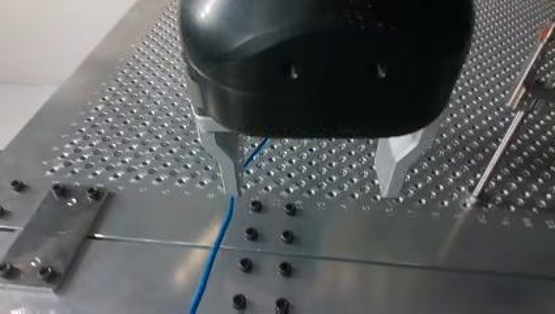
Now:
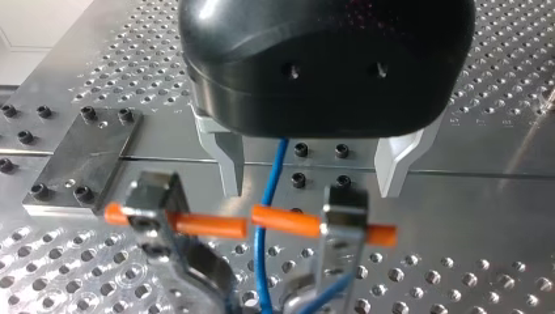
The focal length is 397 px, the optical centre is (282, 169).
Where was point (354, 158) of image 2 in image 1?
[298, 244]
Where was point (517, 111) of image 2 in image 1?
[446, 204]
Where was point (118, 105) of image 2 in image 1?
[88, 181]
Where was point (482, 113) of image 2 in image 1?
[415, 204]
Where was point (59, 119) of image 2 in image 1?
[31, 193]
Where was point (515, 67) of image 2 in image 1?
[449, 159]
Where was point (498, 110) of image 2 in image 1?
[429, 202]
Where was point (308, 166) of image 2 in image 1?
[255, 251]
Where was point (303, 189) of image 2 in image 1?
[249, 273]
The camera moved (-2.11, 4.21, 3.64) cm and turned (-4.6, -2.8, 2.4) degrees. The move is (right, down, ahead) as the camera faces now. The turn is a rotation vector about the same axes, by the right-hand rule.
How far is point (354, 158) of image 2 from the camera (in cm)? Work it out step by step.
In image 1: (298, 244)
Lens distortion: small
Corrected for the turn = (298, 244) rotated by (4.6, 2.8, -2.4) degrees = (320, 210)
Disparity in y = 210 - 158 = 52 px
Pixels from centre = 210 - 169 = 41 px
Depth = (focal length · move down - pixels from centre · move ahead) / disparity = (397 · 4.21 - 41 · 3.64) / 52 = (1671.37 - 149.24) / 52 = 1522.13 / 52 = 29.3 cm
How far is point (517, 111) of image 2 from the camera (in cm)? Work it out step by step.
In image 1: (446, 204)
Lens distortion: small
Corrected for the turn = (446, 204) rotated by (4.6, 2.8, -2.4) degrees = (469, 165)
Disparity in y = 165 - 111 = 54 px
Pixels from centre = 165 - 169 = -4 px
Depth = (focal length · move down - pixels from centre · move ahead) / disparity = (397 · 4.21 - (-4) · 3.64) / 54 = (1671.37 - (-14.56)) / 54 = 1685.93 / 54 = 31.2 cm
